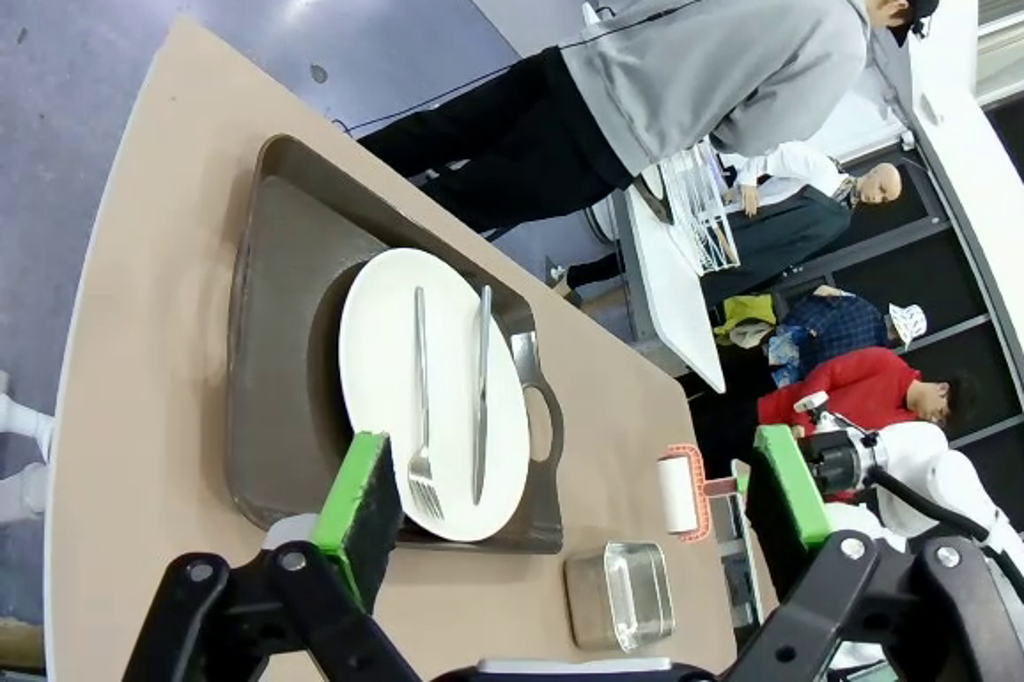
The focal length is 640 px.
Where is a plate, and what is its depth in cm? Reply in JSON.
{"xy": [381, 365], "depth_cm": 47.9}
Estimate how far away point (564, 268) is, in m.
2.94
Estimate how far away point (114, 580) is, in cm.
23.6
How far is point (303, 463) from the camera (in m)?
0.39
